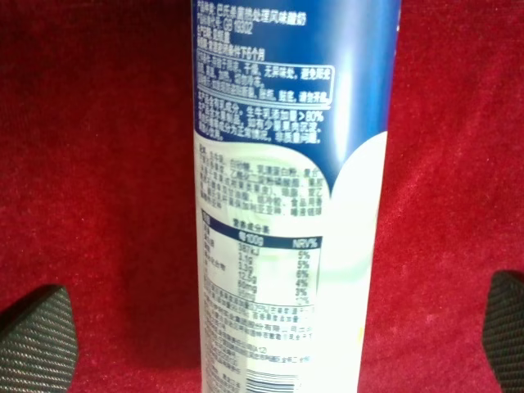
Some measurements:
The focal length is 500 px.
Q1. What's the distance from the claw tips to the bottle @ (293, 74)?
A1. About 56 millimeters

